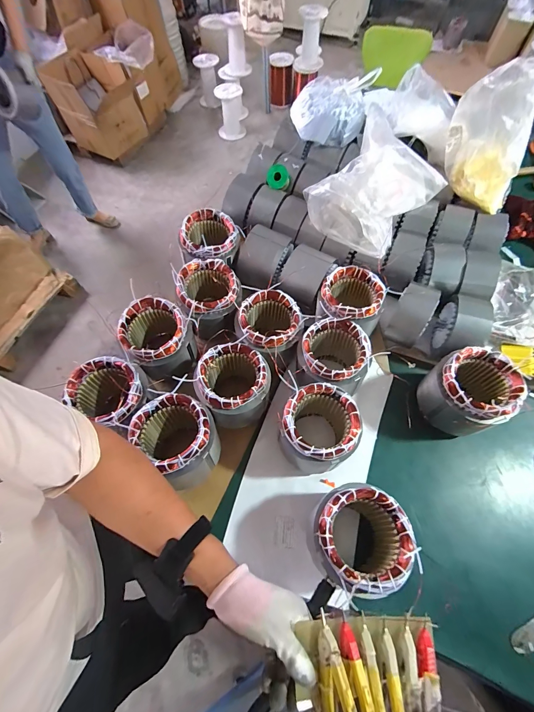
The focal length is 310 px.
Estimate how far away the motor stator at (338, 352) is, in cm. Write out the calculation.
Edges: (349, 320), (349, 394)
Real size ≈ 16.9 cm
Size in the image = 394 − 320 = 74 px
Distance from the camera = focal length × real size ÷ size in the image = 310 × 16.9 ÷ 74 = 70.8 cm
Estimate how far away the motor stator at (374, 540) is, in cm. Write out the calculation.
Edges: (364, 483), (364, 599)
Real size ≈ 20.3 cm
Size in the image = 599 − 483 = 116 px
Distance from the camera = focal length × real size ÷ size in the image = 310 × 20.3 ÷ 116 = 54.2 cm
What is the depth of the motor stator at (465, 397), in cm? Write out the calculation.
Edges: (416, 392), (528, 392)
Real size ≈ 23.8 cm
Size in the image = 528 − 416 = 112 px
Distance from the camera = focal length × real size ÷ size in the image = 310 × 23.8 ÷ 112 = 65.9 cm
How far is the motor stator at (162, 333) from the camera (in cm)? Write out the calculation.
Edges: (155, 297), (155, 380)
Real size ≈ 19.0 cm
Size in the image = 380 − 297 = 83 px
Distance from the camera = focal length × real size ÷ size in the image = 310 × 19.0 ÷ 83 = 71.0 cm
